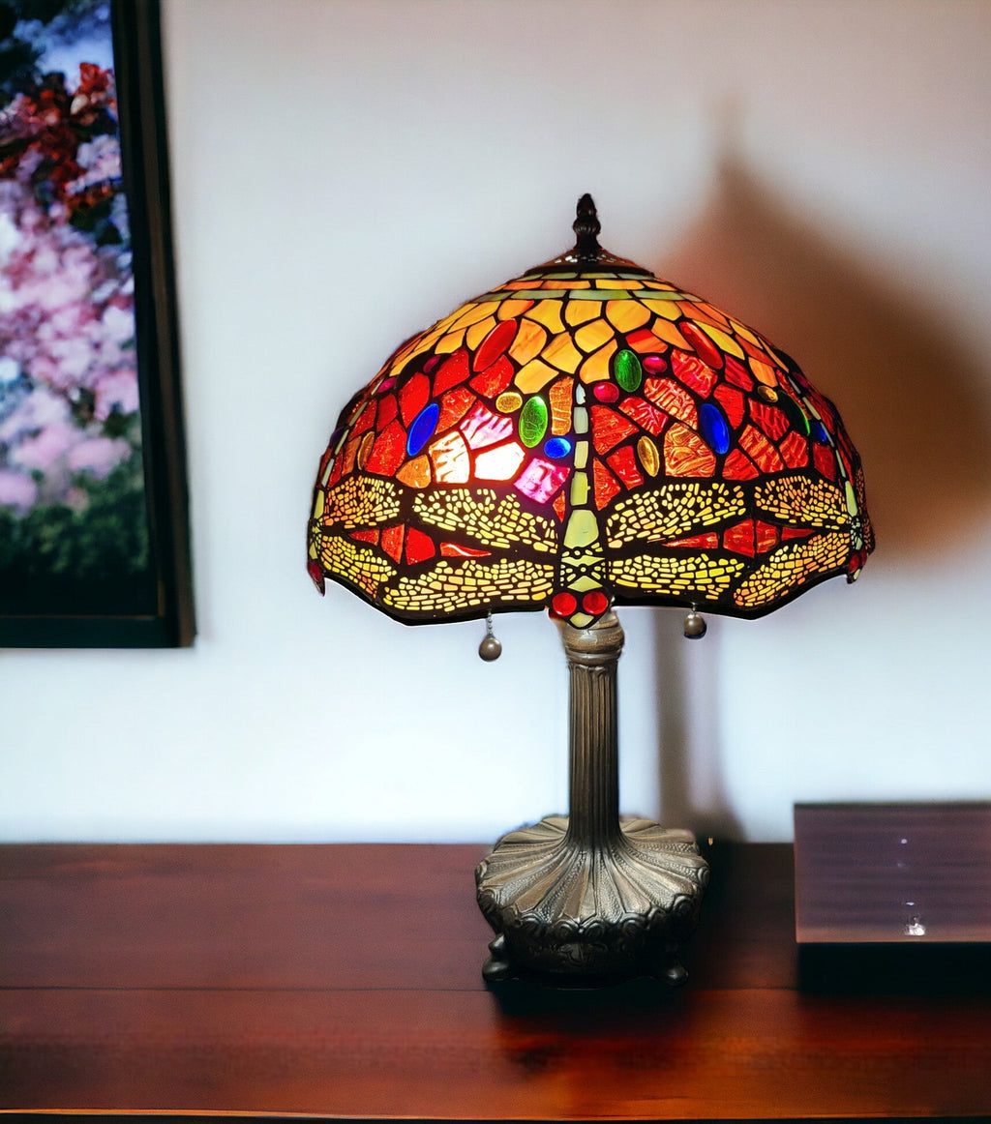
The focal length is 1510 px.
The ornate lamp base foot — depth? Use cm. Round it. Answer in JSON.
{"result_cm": 113}

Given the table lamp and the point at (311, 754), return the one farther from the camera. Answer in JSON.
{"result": "point at (311, 754)"}

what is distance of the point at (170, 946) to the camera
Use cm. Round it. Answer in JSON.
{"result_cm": 122}

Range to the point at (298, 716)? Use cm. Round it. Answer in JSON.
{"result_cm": 143}

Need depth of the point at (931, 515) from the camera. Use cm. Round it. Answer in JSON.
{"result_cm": 137}

